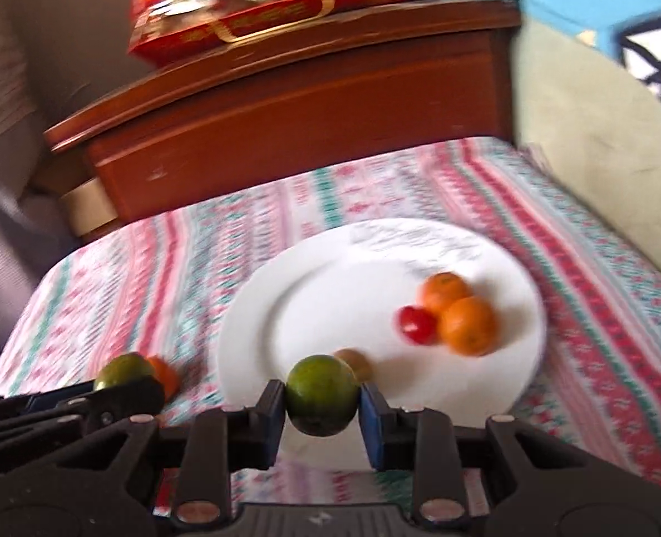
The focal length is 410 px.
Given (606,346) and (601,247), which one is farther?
(601,247)

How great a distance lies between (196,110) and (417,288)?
0.869 ft

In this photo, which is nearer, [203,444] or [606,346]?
[203,444]

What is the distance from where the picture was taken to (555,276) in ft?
0.821

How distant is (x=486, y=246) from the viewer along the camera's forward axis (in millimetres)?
277

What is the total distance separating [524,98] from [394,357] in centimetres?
32.1

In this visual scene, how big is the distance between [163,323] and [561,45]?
0.408 meters

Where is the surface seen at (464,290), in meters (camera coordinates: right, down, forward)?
(0.078, 0.012, 0.231)

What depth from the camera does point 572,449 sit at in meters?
0.068

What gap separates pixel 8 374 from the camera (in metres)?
0.306

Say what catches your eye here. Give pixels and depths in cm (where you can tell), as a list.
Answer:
- brown kiwi (358,360)
- red tomato (417,323): 23.0 cm

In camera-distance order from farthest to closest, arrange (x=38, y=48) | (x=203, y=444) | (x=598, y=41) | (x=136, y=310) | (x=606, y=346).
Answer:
1. (x=38, y=48)
2. (x=136, y=310)
3. (x=598, y=41)
4. (x=606, y=346)
5. (x=203, y=444)

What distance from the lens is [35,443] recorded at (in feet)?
0.279

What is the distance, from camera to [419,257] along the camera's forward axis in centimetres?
29.6

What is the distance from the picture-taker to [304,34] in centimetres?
32.6

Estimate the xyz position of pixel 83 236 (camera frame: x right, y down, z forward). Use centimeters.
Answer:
(-38.0, -5.5, 55.9)

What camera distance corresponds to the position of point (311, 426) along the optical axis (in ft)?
0.439

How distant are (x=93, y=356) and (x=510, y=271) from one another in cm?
32.5
